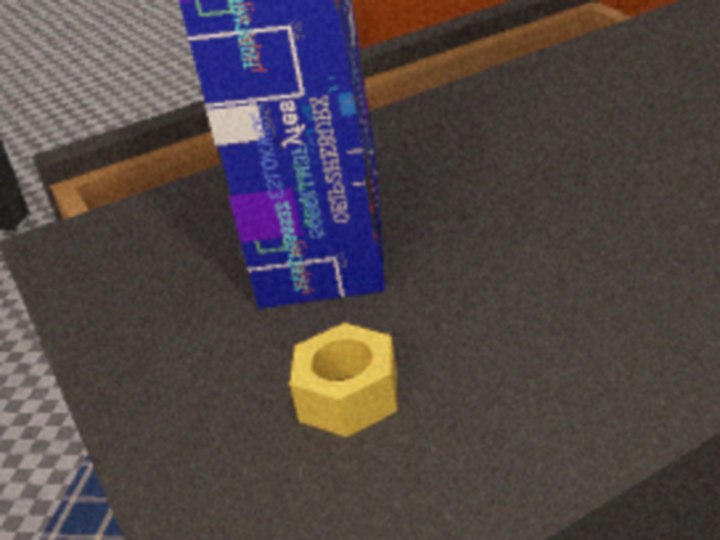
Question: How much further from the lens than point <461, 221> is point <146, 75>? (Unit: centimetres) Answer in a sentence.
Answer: The gap is 245 cm.

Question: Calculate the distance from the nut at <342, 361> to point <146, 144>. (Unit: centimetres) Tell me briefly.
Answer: roughly 22 cm

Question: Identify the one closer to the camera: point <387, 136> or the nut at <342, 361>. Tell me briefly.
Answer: The nut at <342, 361>, by the look of it.

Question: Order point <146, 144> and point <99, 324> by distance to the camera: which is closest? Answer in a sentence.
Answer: That's point <99, 324>.

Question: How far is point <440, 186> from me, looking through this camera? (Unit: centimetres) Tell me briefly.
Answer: Estimated at 36 cm.

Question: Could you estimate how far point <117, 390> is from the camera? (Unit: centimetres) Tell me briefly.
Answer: Looks like 30 cm.

